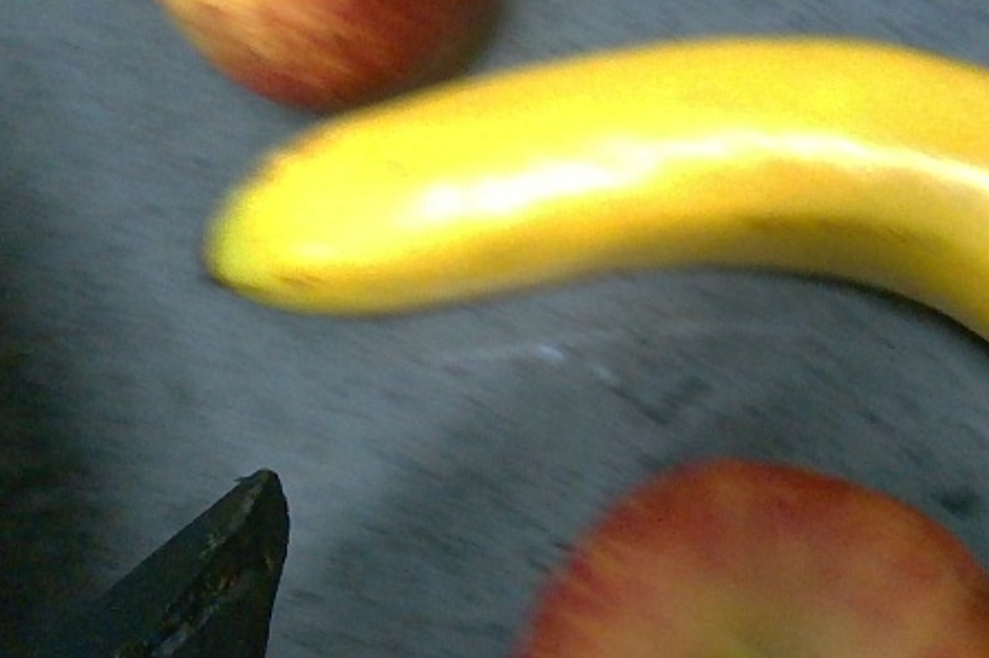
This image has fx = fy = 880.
Does the banana at (928, 177) lie left or right of the jaws?
right
How far are the pincers' tips from the apple at (767, 641)? Roughly is fine.
2 cm
What forward advance puts the fingertips level with the banana at (928, 177)? Roughly is fine.
6 cm
